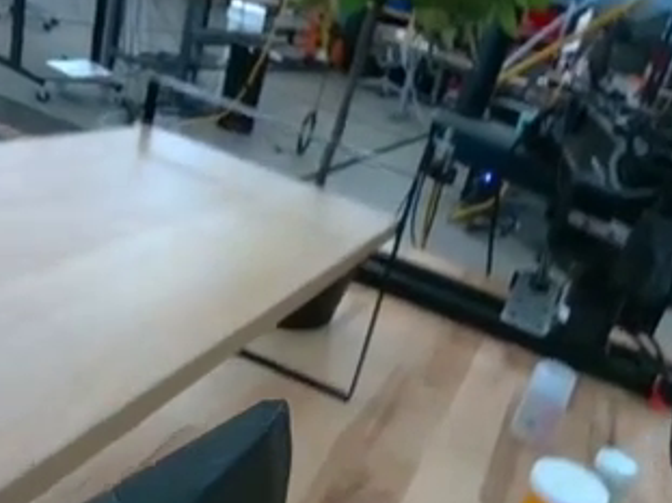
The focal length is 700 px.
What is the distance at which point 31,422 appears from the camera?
0.194 meters

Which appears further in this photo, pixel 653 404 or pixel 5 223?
pixel 653 404

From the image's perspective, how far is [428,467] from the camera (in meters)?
0.464

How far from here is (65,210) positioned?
0.337 meters

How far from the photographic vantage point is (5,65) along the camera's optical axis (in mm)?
4252

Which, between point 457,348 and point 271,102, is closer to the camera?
point 457,348

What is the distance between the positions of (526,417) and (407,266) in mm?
265

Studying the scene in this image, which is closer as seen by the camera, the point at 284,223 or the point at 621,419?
the point at 284,223

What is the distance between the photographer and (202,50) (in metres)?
4.634

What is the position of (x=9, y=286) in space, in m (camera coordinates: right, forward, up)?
(-0.113, 0.260, -0.013)

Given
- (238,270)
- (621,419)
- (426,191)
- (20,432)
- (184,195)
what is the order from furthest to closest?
(426,191), (621,419), (184,195), (238,270), (20,432)

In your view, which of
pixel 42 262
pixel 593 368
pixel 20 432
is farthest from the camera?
pixel 593 368

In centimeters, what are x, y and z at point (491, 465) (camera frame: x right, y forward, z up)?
(11.2, 48.4, -15.4)

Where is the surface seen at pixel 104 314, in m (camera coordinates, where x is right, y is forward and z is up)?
(-0.080, 0.257, -0.023)

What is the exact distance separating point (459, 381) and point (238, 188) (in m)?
0.269

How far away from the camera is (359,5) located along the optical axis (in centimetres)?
48.8

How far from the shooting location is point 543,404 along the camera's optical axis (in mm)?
524

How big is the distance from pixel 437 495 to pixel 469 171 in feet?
2.449

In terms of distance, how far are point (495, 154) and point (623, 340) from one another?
0.389 meters

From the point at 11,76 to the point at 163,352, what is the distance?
174.21 inches

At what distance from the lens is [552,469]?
37.5cm

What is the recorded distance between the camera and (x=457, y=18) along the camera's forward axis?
51.0 centimetres

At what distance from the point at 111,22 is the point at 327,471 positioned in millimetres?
4466
